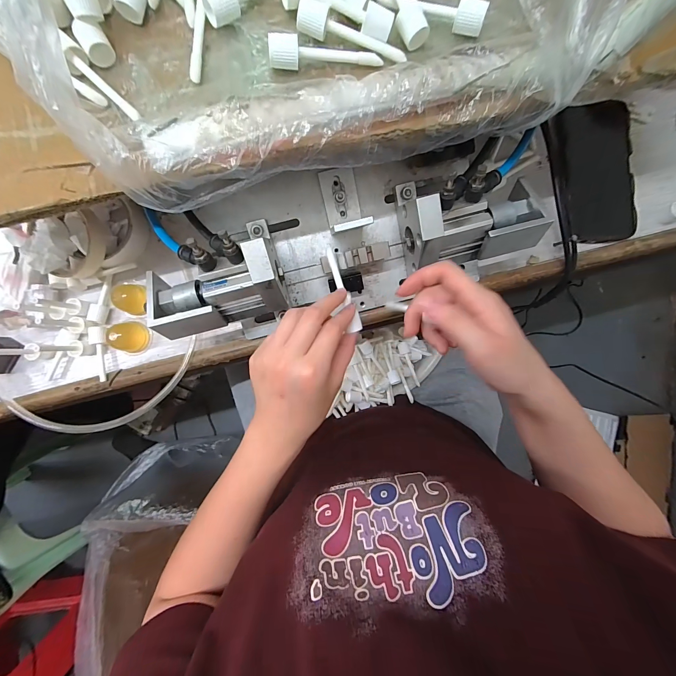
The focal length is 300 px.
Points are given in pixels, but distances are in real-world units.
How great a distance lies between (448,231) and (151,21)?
0.280 metres

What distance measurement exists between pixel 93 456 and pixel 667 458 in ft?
7.355

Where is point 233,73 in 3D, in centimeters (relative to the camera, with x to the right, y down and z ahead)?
(-7.7, -19.5, 22.3)

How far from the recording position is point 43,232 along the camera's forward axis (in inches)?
12.66

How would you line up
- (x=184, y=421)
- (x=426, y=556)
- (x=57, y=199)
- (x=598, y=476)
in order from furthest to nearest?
(x=184, y=421), (x=598, y=476), (x=57, y=199), (x=426, y=556)

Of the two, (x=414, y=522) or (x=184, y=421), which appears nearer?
(x=414, y=522)

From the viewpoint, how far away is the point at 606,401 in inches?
34.93

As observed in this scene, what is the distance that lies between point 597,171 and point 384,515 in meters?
0.473

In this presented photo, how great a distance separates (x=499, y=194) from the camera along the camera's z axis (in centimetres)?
36.6

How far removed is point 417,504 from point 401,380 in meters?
0.299

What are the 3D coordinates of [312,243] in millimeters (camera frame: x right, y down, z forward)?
(-28, -102, 329)

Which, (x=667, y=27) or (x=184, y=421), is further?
(x=184, y=421)

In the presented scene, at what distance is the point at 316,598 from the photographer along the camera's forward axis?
7.07 inches

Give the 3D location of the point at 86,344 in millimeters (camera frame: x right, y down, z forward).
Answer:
(-295, 7, 356)

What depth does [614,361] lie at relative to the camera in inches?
48.90

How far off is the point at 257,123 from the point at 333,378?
19.3 centimetres

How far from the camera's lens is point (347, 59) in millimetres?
226

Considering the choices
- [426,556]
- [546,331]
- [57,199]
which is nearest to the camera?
[426,556]

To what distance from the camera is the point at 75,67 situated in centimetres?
21.8

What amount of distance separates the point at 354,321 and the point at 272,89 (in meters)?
0.188

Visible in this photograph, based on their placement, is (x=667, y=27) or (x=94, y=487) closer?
(x=667, y=27)

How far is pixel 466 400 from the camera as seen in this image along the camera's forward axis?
1.618 feet

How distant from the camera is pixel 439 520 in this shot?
0.694ft
